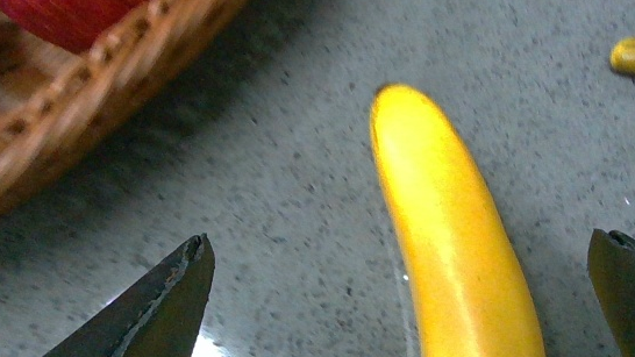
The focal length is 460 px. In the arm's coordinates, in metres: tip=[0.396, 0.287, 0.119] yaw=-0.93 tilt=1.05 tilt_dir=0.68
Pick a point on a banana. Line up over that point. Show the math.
Banana: pixel (483, 355)
Spot straight below the gripper: (379, 314)
Gap right in the image ≈ 0.029 m
Gap up in the image ≈ -0.018 m
Image right, in the arm's axes = (cos(yaw), sin(yaw)) = (cos(-0.93), sin(-0.93)) = (0.598, -0.802)
Image up, in the arm's axes = (-sin(yaw), cos(yaw)) = (0.802, 0.598)
Move = gap right * image right + gap up * image up = 0.029 * (0.598, -0.802) + (-0.018) * (0.802, 0.598) = (0.003, -0.034) m
New position = tip + move = (0.396, 0.287) + (0.003, -0.034) = (0.399, 0.253) m
Distance to move = sqrt(0.003^2 + (-0.034)^2) = 0.034 m
Lined up before moving (within 0.02 m)? 0.034 >= 0.02, so no
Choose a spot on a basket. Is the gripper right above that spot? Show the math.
Basket: pixel (49, 102)
Spot straight below the gripper: (379, 314)
Gap right in the image ≈ -0.100 m
Gap up in the image ≈ 0.048 m
Image right, in the arm's axes = (cos(yaw), sin(yaw)) = (cos(-0.93), sin(-0.93)) = (0.598, -0.802)
Image up, in the arm's axes = (-sin(yaw), cos(yaw)) = (0.802, 0.598)
Move = gap right * image right + gap up * image up = -0.100 * (0.598, -0.802) + 0.048 * (0.802, 0.598) = (-0.021, 0.109) m
New position = tip + move = (0.396, 0.287) + (-0.021, 0.109) = (0.375, 0.396) m
Distance to move = sqrt((-0.021)^2 + 0.109^2) = 0.111 m
Lined up (within 0.02 m)? 0.111 >= 0.02, so no
